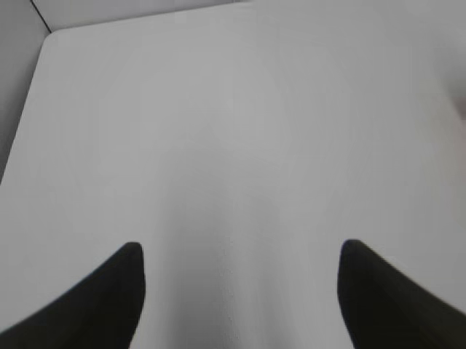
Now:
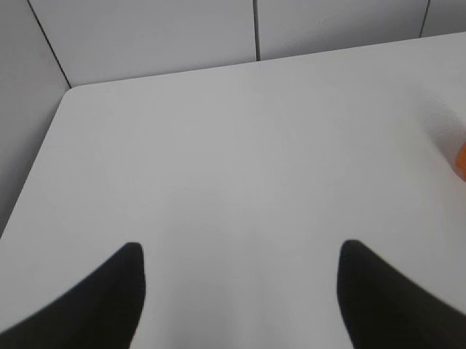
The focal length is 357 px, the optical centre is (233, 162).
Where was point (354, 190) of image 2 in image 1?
[364, 163]
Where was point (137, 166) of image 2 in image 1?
[130, 132]
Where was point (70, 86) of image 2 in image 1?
[49, 30]
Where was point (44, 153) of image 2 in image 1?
[29, 115]
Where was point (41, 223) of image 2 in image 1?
[32, 198]
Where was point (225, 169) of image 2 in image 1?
[225, 136]
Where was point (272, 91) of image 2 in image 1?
[276, 41]
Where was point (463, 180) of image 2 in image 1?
out of view
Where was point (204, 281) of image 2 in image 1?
[206, 263]
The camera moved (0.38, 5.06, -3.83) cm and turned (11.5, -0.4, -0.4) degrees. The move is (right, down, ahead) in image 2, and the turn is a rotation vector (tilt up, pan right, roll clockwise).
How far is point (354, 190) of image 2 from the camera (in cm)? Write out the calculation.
Match in image 1: (364, 163)
Lens distortion: small
Without the rotation = (364, 163) rotated by (-11.5, 0.4, 0.4) degrees = (369, 237)
Shift in y = 237 - 190 = 47 px
Pixels from centre = 237 - 162 = 75 px
Depth = (focal length · move down - pixels from centre · move ahead) / shift = (357 · 5.06 - 75 · (-3.83)) / 47 = (1806.42 - (-287.25)) / 47 = 2093.67 / 47 = 44.5 cm
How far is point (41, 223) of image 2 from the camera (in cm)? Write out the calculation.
Match in image 1: (32, 198)
Lens distortion: small
Without the rotation = (32, 198) rotated by (-11.5, 0.4, 0.4) degrees = (27, 271)
Shift in y = 271 - 223 = 48 px
Pixels from centre = 271 - 162 = 109 px
Depth = (focal length · move down - pixels from centre · move ahead) / shift = (357 · 5.06 - 109 · (-3.83)) / 48 = (1806.42 - (-417.47)) / 48 = 2223.89 / 48 = 46.3 cm
